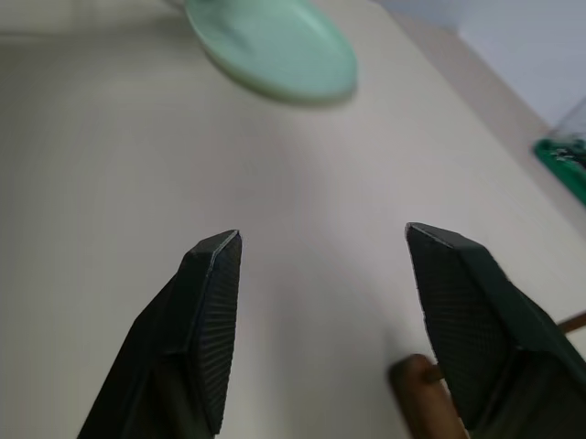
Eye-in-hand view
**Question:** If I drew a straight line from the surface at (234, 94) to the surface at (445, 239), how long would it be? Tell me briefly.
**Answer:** My estimate is 279 mm.

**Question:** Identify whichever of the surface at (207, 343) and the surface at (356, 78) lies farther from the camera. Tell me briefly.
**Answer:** The surface at (356, 78) is deeper.

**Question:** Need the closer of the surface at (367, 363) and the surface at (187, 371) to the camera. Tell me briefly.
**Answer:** The closer one is the surface at (187, 371).

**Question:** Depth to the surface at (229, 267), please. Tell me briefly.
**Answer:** About 86 mm.

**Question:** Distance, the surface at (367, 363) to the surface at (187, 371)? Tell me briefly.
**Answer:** 174 mm

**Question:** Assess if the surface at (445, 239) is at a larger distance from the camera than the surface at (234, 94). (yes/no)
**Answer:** No

